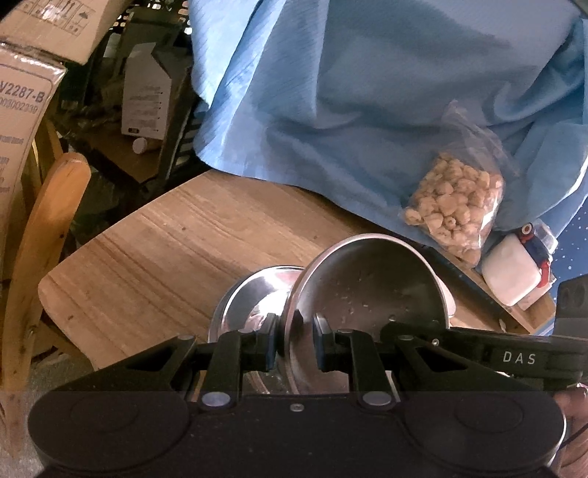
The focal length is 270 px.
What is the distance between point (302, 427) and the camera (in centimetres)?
4.9

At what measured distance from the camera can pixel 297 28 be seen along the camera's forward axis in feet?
0.799

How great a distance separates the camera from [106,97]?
0.364 m

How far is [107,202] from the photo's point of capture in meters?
0.517

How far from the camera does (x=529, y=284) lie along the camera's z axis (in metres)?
0.354

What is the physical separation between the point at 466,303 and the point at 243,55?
561mm

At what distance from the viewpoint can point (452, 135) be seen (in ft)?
1.192

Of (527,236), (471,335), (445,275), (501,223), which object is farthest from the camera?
(445,275)

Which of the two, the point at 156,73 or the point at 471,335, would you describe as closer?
the point at 471,335

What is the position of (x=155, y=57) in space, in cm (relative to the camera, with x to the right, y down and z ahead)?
(-20.6, -28.5, 28.5)

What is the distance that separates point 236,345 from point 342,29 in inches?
15.27

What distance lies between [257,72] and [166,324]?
0.292m

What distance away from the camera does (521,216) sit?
0.354 m

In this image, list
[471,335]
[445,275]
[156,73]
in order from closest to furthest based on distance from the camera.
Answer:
[471,335] < [156,73] < [445,275]

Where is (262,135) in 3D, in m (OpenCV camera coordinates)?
(-0.051, -0.171, 0.372)

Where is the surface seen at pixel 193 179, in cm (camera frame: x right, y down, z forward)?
(-12.8, -9.0, 31.6)

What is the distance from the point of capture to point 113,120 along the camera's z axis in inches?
14.31

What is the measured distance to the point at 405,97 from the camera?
340 mm

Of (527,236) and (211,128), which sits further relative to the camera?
(527,236)

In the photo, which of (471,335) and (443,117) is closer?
(471,335)

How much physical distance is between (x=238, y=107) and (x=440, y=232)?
12.57 inches

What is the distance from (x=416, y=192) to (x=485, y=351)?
30.8cm

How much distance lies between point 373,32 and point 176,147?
0.977 feet
